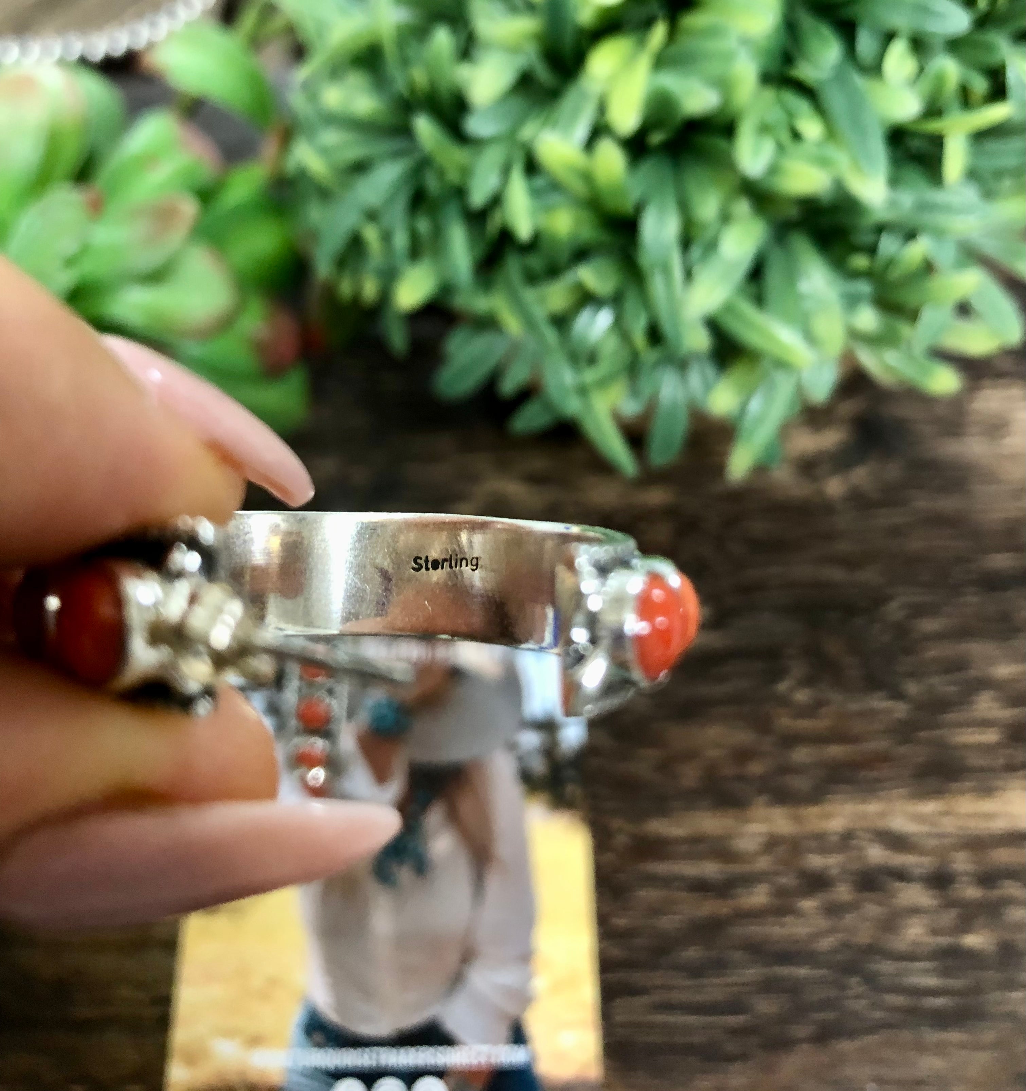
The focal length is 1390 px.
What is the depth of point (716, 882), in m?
0.150
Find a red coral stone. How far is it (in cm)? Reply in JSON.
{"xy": [89, 624], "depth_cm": 9.1}
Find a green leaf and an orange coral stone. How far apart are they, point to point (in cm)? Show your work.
Green leaf: pixel (664, 254), depth ≈ 13.7 cm
Orange coral stone: pixel (664, 622), depth ≈ 10.6 cm
Gap in the image plane ≈ 3.5 cm
Depth gap = 13.7 − 10.6 = 3.1 cm
Distance = √(gap in the image plane² + depth gap²) = √(3.5² + 3.1²) = 4.7 cm
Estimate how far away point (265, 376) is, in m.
0.164
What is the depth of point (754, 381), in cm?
14.8
